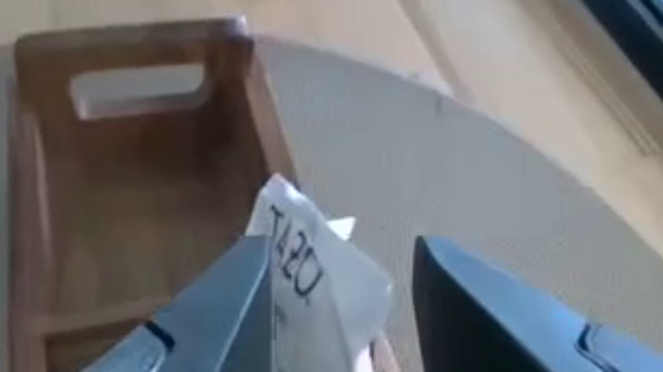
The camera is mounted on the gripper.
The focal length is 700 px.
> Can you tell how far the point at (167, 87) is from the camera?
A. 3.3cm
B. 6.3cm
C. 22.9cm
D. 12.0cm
C. 22.9cm
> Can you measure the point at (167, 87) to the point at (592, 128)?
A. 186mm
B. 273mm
A. 186mm
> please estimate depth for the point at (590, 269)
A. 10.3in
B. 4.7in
A. 10.3in
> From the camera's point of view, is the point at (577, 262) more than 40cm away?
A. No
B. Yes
A. No
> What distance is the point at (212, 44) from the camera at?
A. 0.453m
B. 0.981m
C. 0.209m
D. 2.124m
C. 0.209m
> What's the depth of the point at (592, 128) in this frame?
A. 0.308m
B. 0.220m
A. 0.308m
